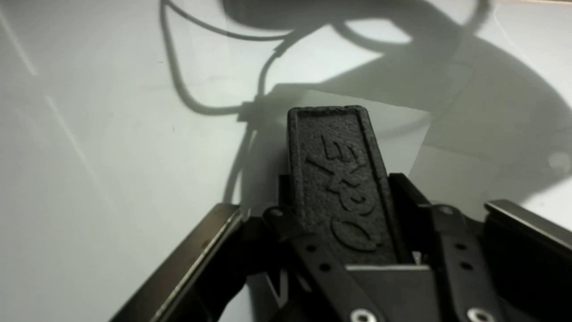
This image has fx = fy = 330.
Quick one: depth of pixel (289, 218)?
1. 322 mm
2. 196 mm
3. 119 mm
3

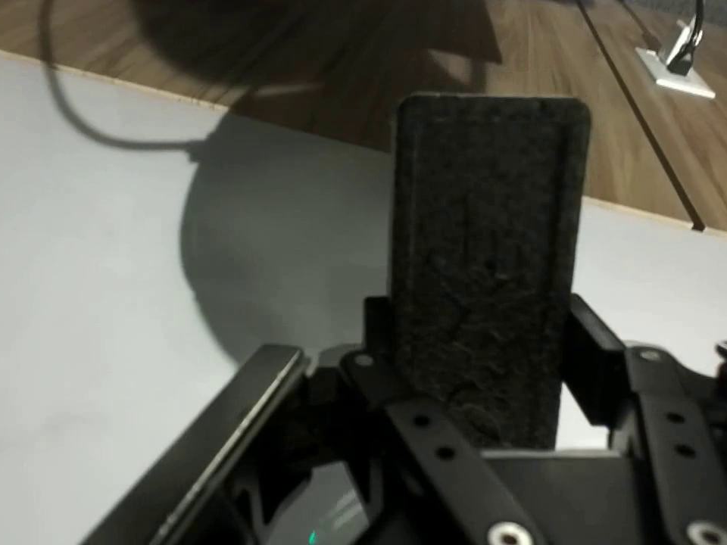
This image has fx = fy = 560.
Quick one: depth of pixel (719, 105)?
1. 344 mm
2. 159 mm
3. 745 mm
3

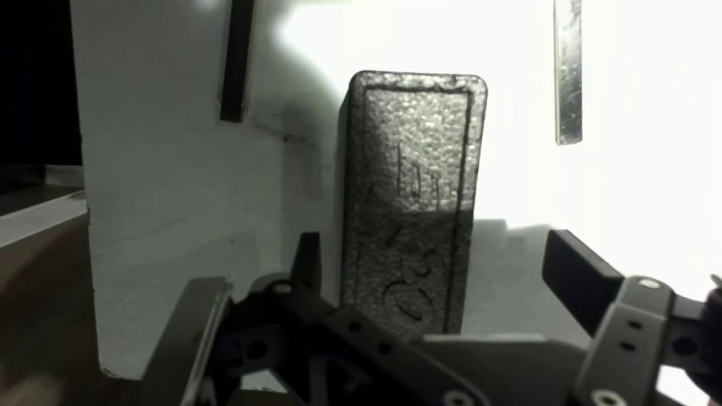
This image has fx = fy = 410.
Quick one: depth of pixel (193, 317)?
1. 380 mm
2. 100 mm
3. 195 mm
2

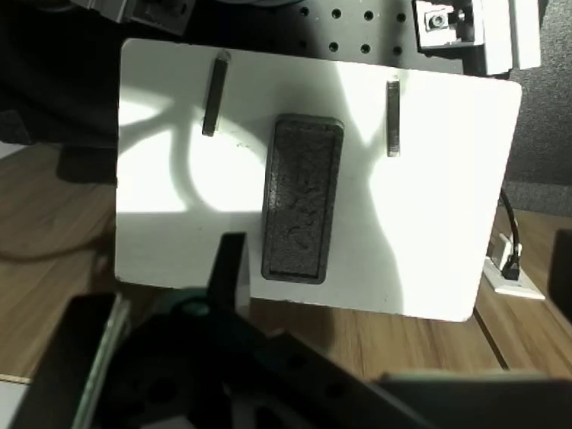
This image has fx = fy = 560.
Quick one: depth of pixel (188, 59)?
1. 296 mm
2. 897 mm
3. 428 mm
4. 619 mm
3

